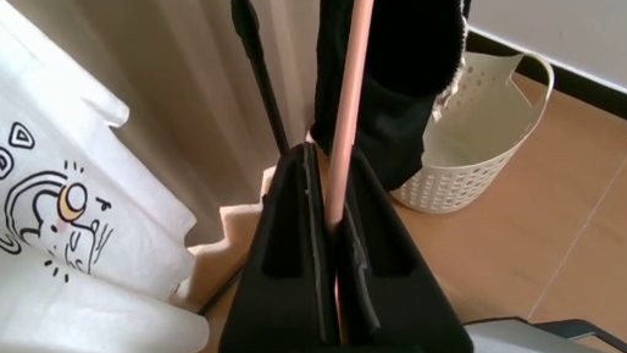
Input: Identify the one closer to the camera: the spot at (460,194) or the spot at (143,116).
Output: the spot at (143,116)
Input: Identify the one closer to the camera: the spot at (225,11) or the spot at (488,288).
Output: the spot at (225,11)
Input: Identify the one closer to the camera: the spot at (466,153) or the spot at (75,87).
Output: the spot at (75,87)
